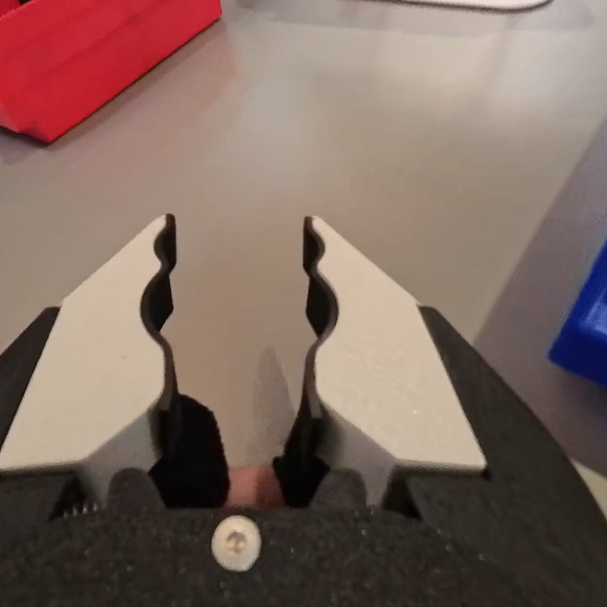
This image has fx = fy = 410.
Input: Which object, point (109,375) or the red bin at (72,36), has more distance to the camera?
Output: red bin at (72,36)
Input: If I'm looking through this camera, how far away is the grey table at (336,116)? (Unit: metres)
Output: 0.309
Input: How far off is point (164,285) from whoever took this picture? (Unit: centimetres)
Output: 10.1
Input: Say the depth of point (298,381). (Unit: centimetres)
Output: 19.9
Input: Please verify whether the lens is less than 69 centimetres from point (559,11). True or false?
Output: true
